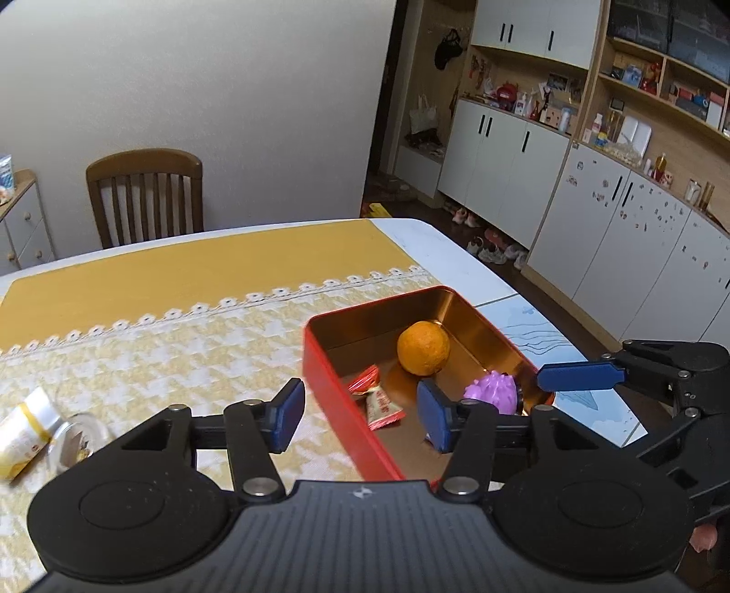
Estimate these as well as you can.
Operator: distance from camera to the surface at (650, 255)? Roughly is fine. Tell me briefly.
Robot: The surface at (650, 255) sits about 1.3 m away.
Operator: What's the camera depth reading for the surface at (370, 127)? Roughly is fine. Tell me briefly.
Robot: Somewhere near 1.2 m.
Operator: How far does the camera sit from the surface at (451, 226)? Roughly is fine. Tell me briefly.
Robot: 2.5 m.
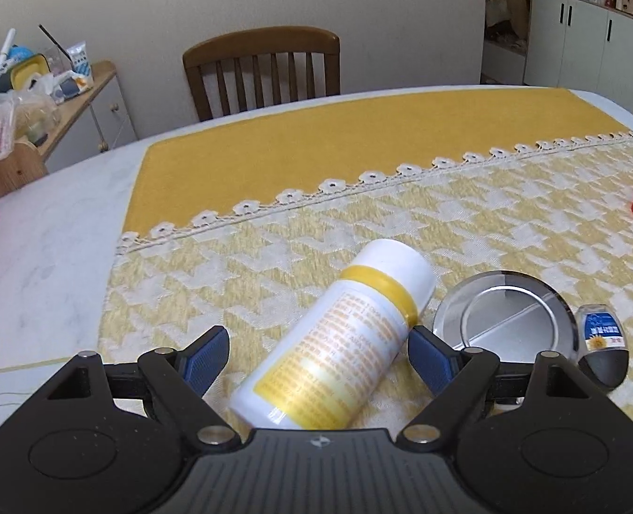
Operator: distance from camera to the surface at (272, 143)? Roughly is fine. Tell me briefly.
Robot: The surface at (272, 143) sits about 0.3 m away.
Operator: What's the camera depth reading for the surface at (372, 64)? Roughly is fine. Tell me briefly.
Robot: Somewhere near 1.0 m.
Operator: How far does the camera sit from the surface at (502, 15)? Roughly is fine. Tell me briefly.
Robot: 2.1 m.
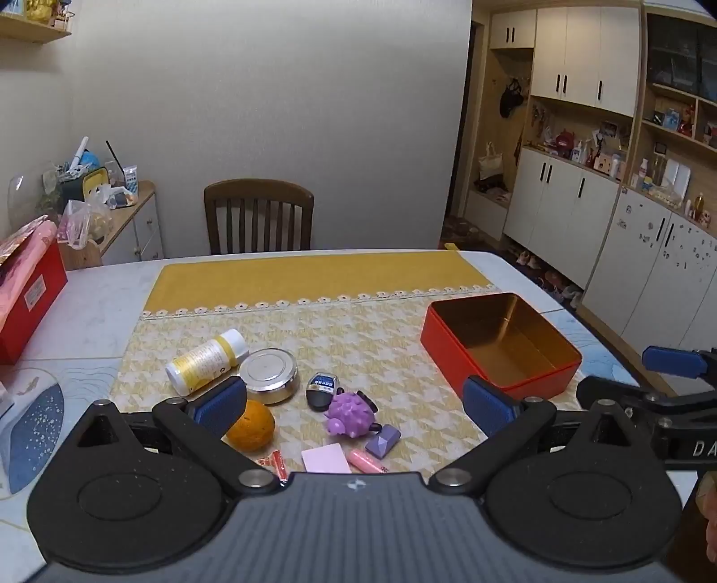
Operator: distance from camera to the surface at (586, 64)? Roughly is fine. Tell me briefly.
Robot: The surface at (586, 64) sits about 1.5 m away.
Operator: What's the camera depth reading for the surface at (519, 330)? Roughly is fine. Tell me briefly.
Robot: Somewhere near 0.5 m.
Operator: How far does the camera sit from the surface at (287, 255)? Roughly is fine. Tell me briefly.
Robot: 0.7 m.
